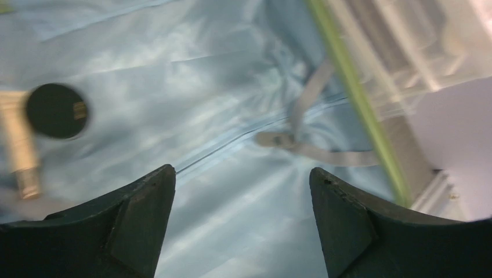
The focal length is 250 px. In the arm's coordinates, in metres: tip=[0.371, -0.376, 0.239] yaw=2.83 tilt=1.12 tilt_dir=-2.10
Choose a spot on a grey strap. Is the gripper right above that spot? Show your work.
Grey strap: at (281, 140)
Where the gripper would land: (181, 182)
Error right in the picture: about 0.150 m
Error up in the picture: about 0.066 m
Picture right, in the arm's axes = (cos(yaw), sin(yaw)) = (cos(2.83), sin(2.83)) = (-0.952, 0.307)
Picture up, in the arm's axes = (-sin(yaw), cos(yaw)) = (-0.307, -0.952)
Move = error right * picture right + error up * picture up = 0.150 * (-0.952, 0.307) + 0.066 * (-0.307, -0.952) = (-0.163, -0.017) m
Target = tip + move = (0.371, -0.376) + (-0.163, -0.017) = (0.208, -0.393) m
Distance to move = sqrt((-0.163)^2 + (-0.017)^2) = 0.164 m
Lined up (within 0.02 m)? 0.164 >= 0.02, so no
